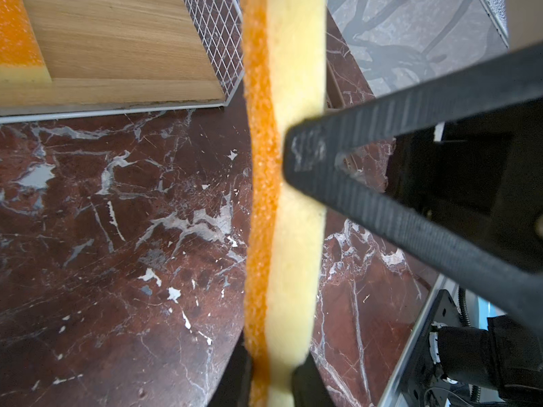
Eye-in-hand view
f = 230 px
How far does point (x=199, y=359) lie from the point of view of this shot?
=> 7.2 inches
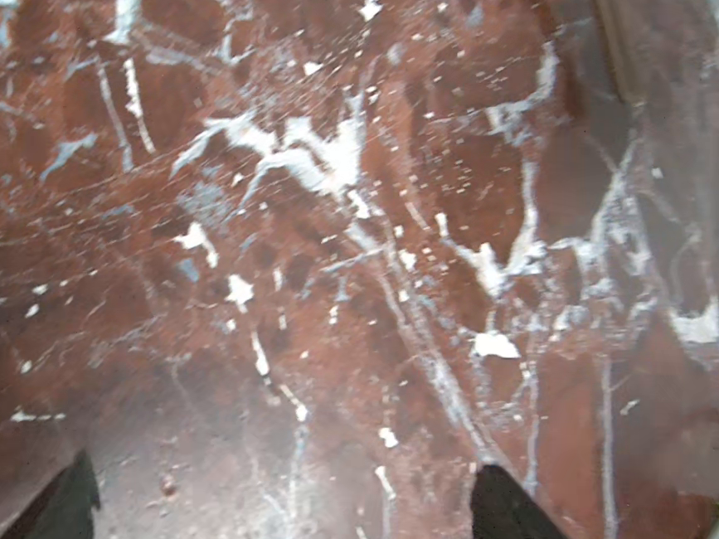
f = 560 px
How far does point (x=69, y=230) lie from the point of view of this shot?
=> 6.4 inches
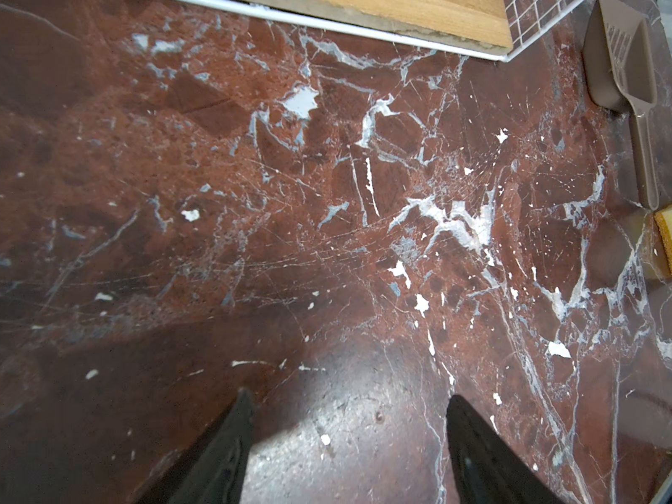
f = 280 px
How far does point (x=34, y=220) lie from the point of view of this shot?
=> 4.2 inches
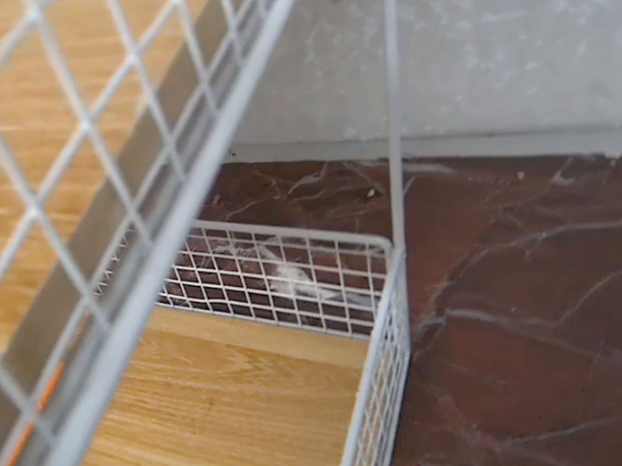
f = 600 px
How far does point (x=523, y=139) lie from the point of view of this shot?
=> 17.3 inches
